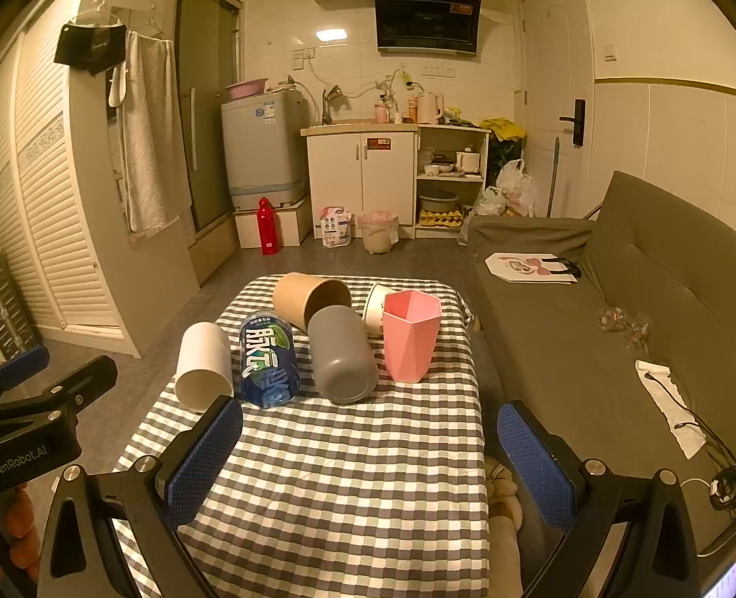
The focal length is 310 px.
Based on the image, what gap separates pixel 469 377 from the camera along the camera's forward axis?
353 millimetres

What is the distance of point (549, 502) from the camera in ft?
0.200

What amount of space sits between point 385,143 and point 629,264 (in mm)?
1553

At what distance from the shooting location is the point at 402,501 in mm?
225

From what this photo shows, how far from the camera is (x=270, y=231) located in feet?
6.277

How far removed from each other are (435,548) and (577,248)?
1.253 metres

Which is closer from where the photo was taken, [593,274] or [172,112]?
[593,274]

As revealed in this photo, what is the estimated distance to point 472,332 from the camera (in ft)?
4.061

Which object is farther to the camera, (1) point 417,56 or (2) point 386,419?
(1) point 417,56

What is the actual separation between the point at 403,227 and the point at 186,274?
55.70 inches

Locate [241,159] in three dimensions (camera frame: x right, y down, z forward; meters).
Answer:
(-0.839, -0.930, 1.762)

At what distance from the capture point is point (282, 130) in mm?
1659

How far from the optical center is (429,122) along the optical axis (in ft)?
5.877

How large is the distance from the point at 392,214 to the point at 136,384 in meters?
1.663

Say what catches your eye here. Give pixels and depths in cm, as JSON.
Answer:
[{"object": "checked table", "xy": [347, 474], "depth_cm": 25.3}, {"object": "grey cup", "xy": [341, 357], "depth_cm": 30.5}, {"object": "pink faceted cup", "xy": [410, 339], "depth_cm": 31.0}, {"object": "grey sofa", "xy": [621, 299], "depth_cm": 75.6}]

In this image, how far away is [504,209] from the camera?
184.4cm

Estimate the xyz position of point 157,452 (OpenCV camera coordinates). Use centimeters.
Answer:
(-23.8, 16.9, 25.3)

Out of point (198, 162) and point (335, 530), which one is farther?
point (198, 162)
